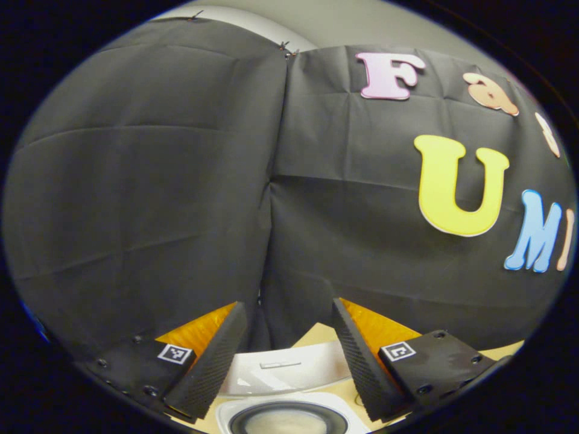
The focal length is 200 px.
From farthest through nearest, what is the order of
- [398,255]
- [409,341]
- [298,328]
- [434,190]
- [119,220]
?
[298,328], [398,255], [434,190], [119,220], [409,341]

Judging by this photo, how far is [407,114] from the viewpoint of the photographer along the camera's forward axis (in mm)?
465

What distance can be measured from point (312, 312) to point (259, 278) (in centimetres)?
29.5

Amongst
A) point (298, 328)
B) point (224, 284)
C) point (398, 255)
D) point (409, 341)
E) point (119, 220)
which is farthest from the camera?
point (298, 328)

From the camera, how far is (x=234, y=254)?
684mm

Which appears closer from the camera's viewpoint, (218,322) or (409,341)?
(409,341)

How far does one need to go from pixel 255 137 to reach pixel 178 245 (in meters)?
0.50

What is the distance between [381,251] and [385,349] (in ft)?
1.89

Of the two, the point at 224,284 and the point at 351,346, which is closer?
the point at 351,346

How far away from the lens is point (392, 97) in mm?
476

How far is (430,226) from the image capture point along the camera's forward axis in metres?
0.48

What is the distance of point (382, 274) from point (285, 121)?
763 millimetres

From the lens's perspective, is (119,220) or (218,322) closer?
(218,322)

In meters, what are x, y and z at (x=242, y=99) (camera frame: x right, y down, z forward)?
(-0.169, -0.488, 0.565)

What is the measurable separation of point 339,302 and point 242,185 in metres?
0.60

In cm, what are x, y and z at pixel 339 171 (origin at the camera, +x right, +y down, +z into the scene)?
(17.0, -17.7, 62.6)

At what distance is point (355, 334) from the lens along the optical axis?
0.280 feet

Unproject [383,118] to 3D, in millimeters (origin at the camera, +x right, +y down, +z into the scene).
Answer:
(320, -378, 513)

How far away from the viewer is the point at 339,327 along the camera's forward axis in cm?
11.3

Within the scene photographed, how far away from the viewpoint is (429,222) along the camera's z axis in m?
0.48

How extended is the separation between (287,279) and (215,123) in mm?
752

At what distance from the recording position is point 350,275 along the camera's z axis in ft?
2.12

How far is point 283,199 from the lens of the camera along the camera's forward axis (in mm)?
759
